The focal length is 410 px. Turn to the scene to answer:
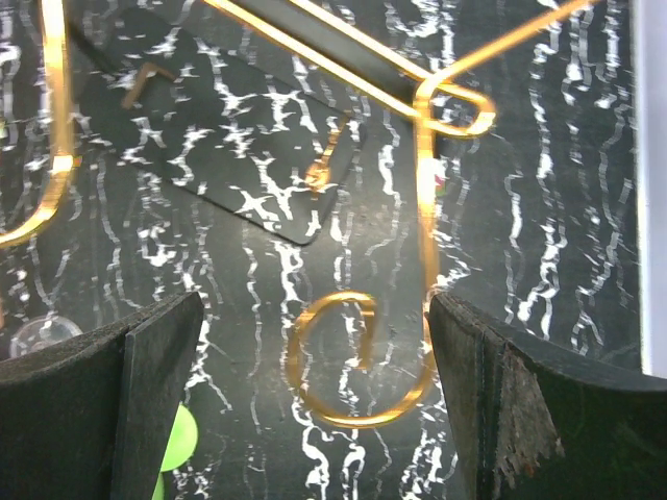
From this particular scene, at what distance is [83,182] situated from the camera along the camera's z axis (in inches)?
15.99

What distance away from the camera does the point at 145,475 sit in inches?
4.19

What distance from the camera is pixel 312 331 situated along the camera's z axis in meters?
0.427

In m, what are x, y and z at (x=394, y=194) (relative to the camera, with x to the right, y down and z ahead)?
(0.064, -0.063, 0.434)

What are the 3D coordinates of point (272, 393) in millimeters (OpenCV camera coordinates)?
(-64, 144, 424)

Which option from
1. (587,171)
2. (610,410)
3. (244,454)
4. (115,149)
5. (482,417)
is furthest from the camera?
(587,171)

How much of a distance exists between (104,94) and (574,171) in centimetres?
49.6

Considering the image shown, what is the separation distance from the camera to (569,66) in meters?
0.451

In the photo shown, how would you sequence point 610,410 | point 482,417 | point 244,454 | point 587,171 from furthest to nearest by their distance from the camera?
point 587,171, point 244,454, point 482,417, point 610,410

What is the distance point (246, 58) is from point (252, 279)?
227 mm

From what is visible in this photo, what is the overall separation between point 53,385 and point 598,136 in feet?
1.767

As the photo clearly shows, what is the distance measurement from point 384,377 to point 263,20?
394 mm

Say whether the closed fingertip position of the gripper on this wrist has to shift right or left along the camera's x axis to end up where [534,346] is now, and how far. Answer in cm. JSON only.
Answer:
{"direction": "right", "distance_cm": 5.2}

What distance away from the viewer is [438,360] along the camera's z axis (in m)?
0.145

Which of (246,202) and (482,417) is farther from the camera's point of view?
(246,202)

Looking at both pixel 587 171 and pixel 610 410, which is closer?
pixel 610 410

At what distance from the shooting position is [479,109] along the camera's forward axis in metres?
0.442

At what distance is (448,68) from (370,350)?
314 millimetres

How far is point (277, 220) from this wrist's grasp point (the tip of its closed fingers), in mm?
265

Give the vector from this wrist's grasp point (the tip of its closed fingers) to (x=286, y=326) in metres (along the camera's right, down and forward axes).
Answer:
(-0.042, 0.058, 0.276)

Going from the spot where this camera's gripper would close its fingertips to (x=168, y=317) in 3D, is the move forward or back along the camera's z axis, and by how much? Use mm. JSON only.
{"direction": "back", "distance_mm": 29}

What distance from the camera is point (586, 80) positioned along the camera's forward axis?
0.453m

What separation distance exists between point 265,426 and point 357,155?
0.298 m

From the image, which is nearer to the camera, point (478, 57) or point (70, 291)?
point (70, 291)

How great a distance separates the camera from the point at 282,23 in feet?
1.388

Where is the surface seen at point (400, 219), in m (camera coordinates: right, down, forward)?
(0.070, -0.037, 0.435)

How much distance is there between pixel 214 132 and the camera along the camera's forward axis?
0.399 metres
